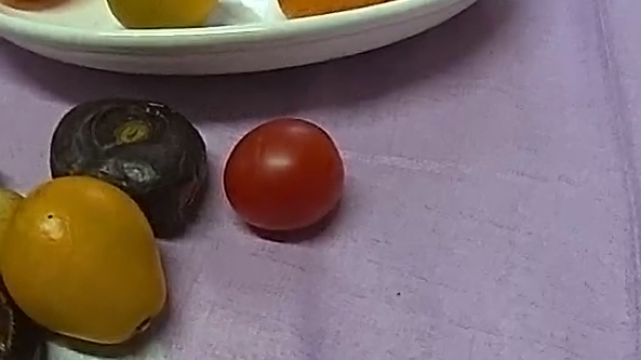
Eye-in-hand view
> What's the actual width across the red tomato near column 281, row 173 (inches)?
about 1.2 inches
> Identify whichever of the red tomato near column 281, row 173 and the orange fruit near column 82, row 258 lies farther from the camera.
the red tomato
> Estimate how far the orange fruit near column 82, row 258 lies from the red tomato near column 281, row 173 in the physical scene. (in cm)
about 5.5 centimeters
